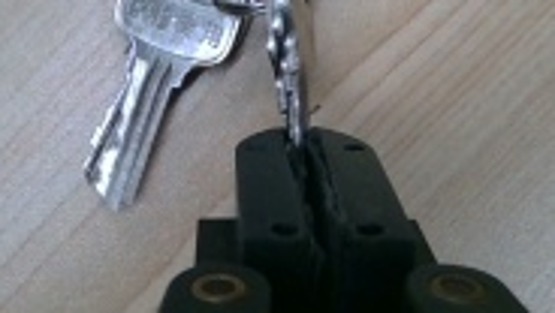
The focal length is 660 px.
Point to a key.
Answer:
(288, 37)

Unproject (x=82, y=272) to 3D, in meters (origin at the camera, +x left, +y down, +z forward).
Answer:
(0.041, 0.024, 0.135)

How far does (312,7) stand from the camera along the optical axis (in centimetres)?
13.0

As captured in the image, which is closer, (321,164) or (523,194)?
(321,164)

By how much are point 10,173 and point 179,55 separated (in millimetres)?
43

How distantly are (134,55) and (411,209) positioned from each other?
6.4 cm

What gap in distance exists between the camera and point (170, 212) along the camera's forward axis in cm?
13.4

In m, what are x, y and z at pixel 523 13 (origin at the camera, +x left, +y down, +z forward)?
(-0.048, -0.028, 0.131)

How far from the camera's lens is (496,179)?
13.4cm

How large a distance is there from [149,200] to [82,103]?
24mm

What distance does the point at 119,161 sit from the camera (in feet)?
0.43

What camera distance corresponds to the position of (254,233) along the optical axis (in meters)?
0.08

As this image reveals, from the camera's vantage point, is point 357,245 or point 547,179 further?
point 547,179

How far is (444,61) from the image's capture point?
0.13 m

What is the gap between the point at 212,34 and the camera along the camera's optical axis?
13.0 cm

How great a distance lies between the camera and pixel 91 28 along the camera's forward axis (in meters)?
0.13

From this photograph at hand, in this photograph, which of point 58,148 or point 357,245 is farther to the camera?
point 58,148

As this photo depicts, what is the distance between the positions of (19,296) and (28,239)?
0.01 meters
